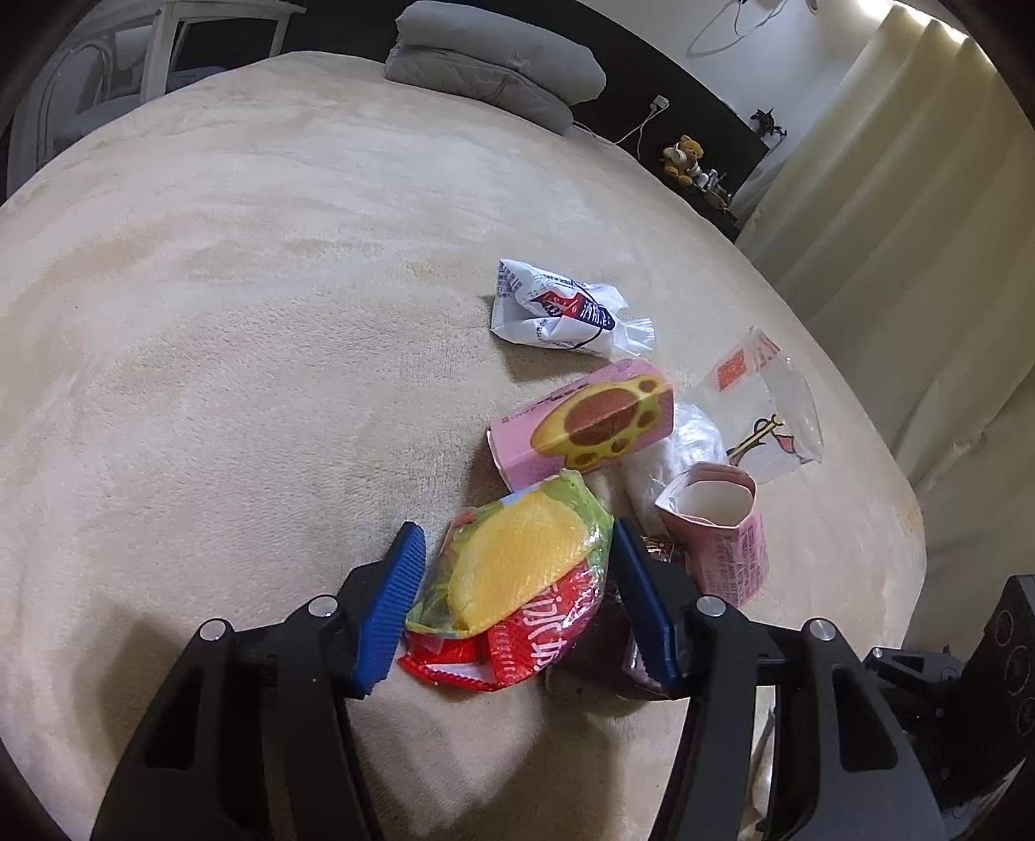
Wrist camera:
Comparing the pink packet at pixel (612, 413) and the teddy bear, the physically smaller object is the pink packet.
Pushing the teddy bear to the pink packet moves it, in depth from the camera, closer
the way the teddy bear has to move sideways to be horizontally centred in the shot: left.
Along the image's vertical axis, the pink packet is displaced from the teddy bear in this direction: down.
